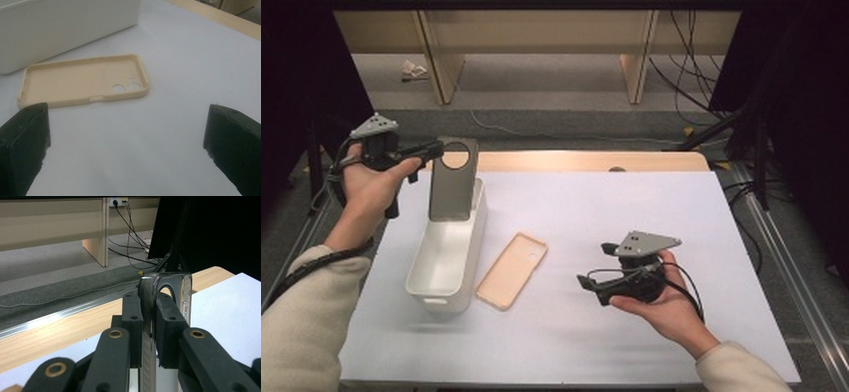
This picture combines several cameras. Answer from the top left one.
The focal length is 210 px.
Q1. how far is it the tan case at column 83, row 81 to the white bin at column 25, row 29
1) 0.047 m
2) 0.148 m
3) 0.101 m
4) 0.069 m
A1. 3) 0.101 m

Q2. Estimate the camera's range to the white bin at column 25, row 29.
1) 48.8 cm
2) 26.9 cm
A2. 2) 26.9 cm

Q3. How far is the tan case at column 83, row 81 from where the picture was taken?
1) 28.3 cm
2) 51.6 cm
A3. 1) 28.3 cm

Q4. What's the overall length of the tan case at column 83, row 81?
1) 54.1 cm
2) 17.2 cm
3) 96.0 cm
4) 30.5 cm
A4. 2) 17.2 cm

